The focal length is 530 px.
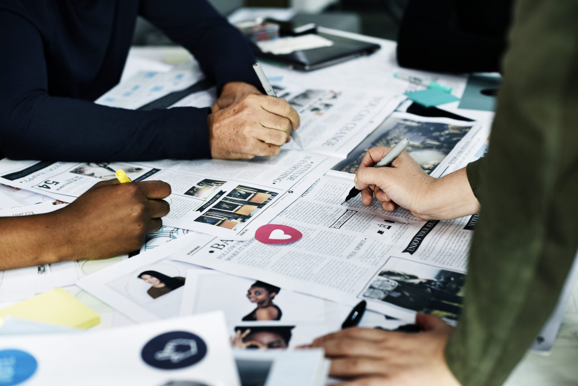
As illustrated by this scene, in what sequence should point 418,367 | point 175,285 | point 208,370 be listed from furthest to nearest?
point 175,285 > point 418,367 > point 208,370

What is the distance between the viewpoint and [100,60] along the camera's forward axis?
58.1 inches

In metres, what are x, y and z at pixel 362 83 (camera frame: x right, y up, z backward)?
(0.21, 0.31, -1.49)

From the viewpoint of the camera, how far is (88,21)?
1.43 metres

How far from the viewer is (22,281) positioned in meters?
0.76

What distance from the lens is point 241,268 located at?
0.75 meters

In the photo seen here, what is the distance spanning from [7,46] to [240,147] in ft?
1.72

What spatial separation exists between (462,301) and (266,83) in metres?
0.68

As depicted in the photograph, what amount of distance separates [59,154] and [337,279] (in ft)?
2.20

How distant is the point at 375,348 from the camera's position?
576 millimetres

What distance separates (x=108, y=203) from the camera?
2.64 ft

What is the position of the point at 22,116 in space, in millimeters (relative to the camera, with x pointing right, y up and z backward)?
(-539, 154, -1063)

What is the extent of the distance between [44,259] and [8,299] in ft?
0.25

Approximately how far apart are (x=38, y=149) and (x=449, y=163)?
2.73ft

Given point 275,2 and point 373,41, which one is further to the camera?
point 275,2

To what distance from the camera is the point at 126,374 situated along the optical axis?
46cm

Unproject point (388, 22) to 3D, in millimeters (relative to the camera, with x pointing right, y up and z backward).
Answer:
(966, 1656, -5117)

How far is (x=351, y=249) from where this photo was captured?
0.79 metres

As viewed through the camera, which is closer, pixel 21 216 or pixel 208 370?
pixel 208 370

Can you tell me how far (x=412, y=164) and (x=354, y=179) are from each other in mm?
106

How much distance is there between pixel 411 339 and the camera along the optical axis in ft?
1.89

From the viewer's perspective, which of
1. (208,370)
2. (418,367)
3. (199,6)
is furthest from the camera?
(199,6)

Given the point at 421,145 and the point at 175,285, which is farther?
the point at 421,145
